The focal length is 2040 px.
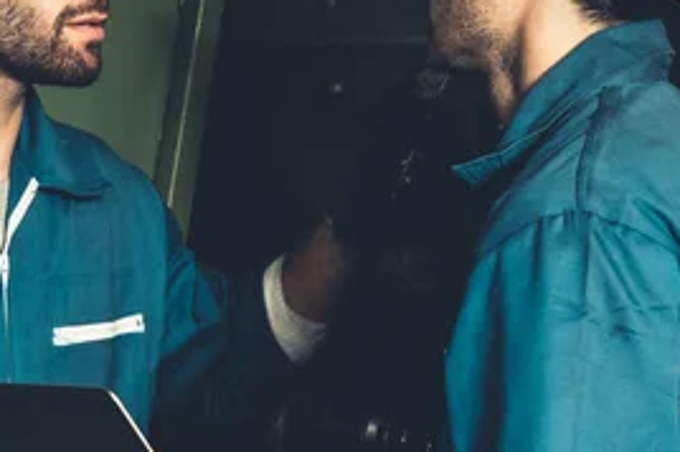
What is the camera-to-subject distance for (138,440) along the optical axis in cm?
150

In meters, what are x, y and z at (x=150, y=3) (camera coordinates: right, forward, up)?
(-0.23, 2.48, 0.27)

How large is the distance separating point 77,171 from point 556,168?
692 millimetres

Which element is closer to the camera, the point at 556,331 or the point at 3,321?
the point at 556,331

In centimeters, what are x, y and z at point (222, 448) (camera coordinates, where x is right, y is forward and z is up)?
(-13, 231, -25)

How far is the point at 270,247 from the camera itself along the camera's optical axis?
8.18 feet

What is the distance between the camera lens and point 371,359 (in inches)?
90.0

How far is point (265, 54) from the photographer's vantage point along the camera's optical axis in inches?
99.2

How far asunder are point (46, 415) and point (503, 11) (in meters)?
0.54

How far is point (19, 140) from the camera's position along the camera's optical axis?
6.96 ft

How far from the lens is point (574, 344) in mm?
1517

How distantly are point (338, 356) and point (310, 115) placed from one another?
12.4 inches

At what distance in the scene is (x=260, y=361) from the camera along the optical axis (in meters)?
2.22

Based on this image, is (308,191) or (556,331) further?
(308,191)

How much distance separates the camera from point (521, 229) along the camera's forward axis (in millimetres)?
1571

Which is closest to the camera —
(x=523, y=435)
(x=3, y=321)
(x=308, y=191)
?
(x=523, y=435)

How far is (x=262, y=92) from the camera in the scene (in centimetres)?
251

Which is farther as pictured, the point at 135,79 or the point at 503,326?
the point at 135,79

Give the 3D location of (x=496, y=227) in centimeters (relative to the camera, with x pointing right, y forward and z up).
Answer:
(12, 160, 0)

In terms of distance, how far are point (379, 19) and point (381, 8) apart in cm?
1

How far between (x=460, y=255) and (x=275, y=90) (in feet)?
1.43

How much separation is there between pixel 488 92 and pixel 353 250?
1.31 feet

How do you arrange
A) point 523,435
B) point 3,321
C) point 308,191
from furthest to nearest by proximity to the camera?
point 308,191 > point 3,321 > point 523,435
